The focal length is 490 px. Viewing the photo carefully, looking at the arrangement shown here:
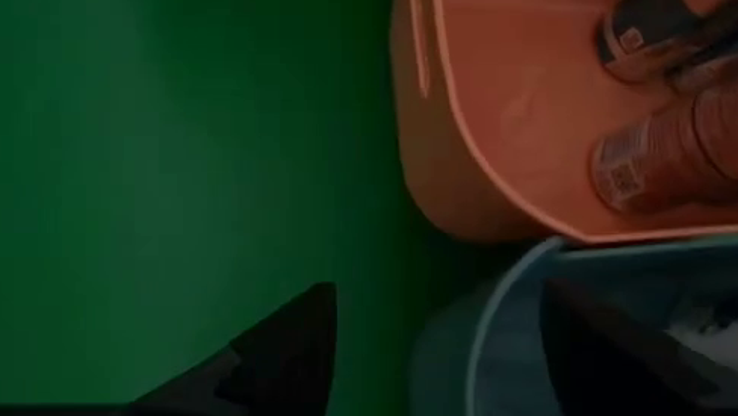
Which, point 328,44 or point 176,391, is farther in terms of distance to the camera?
point 328,44

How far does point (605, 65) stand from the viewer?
0.986ft

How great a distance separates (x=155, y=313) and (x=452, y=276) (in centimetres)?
14.8

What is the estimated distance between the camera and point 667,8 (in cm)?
25.4

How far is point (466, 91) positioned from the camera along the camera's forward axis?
283 mm

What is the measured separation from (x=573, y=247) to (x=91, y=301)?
0.206 meters

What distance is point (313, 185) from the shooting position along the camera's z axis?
256 mm

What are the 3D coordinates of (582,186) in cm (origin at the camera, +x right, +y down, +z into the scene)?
(12.5, -1.2, 28.4)

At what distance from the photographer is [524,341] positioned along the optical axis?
25.6cm

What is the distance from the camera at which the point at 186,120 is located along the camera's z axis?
9.85 inches

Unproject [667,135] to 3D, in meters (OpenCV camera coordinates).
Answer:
(0.144, -0.035, 0.232)

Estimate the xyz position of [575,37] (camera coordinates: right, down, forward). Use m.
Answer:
(0.129, -0.107, 0.304)

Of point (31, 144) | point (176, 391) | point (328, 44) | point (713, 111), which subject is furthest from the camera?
point (328, 44)

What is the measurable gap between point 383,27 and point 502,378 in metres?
0.204

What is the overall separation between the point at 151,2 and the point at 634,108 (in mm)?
285

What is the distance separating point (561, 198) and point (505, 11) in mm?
119

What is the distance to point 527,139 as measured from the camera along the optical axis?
11.20 inches

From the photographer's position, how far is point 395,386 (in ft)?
0.792

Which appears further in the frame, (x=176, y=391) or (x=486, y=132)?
(x=486, y=132)

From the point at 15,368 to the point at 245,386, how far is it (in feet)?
0.683

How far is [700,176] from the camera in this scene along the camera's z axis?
0.221 m

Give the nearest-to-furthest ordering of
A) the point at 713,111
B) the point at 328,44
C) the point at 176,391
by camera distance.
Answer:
the point at 176,391 → the point at 713,111 → the point at 328,44

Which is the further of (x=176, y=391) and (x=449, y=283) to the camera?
(x=449, y=283)
